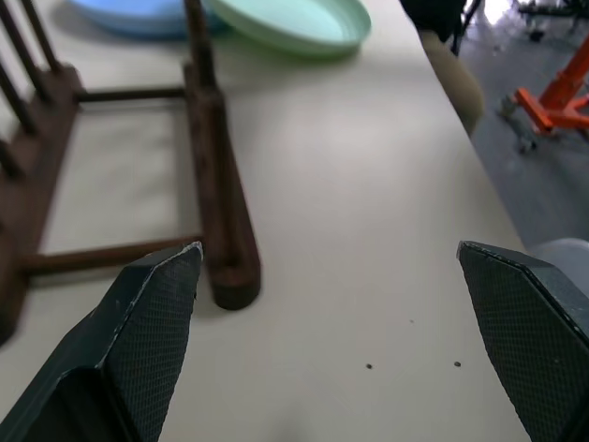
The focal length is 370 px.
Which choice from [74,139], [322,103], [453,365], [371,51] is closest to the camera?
[453,365]

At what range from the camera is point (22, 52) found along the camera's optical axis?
208mm

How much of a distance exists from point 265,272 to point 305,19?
0.331m

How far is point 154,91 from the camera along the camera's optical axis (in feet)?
0.855

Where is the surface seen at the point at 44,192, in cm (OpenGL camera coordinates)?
(-12.6, 1.4, -18.5)

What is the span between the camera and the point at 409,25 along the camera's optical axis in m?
0.423

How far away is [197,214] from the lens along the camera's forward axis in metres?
0.194

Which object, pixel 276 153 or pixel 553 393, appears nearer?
pixel 553 393

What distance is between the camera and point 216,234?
0.540ft

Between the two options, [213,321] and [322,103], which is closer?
[213,321]

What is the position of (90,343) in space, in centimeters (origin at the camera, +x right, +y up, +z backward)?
(-3.3, -2.0, -5.9)

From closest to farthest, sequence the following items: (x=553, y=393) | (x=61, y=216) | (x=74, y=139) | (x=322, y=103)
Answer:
1. (x=553, y=393)
2. (x=61, y=216)
3. (x=74, y=139)
4. (x=322, y=103)

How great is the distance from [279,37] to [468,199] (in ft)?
0.668

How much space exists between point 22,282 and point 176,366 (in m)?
0.118

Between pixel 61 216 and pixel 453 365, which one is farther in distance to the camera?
pixel 61 216

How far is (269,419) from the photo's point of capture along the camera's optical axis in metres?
0.127

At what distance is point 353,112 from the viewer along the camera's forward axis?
0.282m

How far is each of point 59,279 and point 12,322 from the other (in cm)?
2.3

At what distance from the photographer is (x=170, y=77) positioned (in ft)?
0.972

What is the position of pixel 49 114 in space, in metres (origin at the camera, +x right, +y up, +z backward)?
(-0.149, 0.065, -0.222)

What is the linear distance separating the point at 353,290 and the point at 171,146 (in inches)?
5.75

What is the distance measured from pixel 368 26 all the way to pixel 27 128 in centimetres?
31.2

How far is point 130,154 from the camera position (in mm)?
224
